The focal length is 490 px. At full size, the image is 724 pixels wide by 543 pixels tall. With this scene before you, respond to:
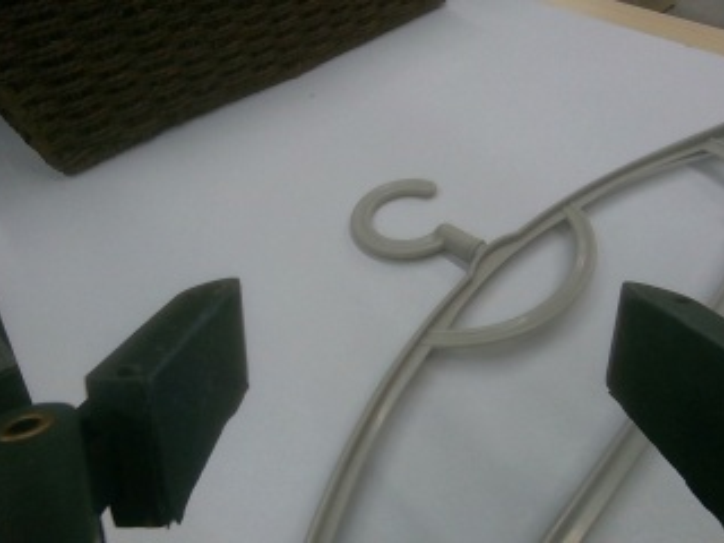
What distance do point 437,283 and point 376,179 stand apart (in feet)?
0.302

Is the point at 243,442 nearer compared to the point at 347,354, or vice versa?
the point at 243,442

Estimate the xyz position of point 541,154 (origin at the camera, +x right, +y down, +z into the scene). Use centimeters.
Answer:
(11.4, -7.4, 30.5)

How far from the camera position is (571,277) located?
9.00 inches

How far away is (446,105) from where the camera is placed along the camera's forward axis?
35.3cm

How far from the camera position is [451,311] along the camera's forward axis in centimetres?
22.8

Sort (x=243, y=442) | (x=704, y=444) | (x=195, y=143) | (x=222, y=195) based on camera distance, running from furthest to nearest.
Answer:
(x=195, y=143) > (x=222, y=195) > (x=243, y=442) > (x=704, y=444)

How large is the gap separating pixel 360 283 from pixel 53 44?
23.4 cm

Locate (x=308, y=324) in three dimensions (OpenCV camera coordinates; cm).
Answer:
(-2.5, 2.6, 23.8)

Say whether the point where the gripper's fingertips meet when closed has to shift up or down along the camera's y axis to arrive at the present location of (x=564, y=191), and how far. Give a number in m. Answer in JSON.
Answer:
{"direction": "up", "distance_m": 0.055}

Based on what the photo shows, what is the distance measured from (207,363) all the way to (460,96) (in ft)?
1.075

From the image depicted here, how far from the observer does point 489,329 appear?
21.4cm

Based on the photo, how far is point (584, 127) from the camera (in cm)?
32.0

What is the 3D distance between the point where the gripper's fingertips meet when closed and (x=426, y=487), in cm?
10.2

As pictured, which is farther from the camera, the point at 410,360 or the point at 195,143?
the point at 195,143

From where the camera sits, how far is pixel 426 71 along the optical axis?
389mm

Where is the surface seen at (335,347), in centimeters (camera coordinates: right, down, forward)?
(-1.2, 3.5, 22.8)

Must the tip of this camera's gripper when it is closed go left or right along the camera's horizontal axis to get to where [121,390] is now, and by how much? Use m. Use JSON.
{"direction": "left", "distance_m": 0.045}

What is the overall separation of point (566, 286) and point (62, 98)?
31.8cm

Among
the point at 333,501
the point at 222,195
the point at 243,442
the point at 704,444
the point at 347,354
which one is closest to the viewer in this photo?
the point at 704,444

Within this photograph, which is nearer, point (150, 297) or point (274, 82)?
point (150, 297)

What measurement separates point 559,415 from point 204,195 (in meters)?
0.238

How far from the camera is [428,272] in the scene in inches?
9.90

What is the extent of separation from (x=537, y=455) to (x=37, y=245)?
0.295 metres

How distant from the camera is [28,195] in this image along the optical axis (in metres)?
0.329

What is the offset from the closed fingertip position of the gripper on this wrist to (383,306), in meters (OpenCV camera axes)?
(-0.003, 0.009, 0.128)

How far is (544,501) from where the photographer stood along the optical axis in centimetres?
17.4
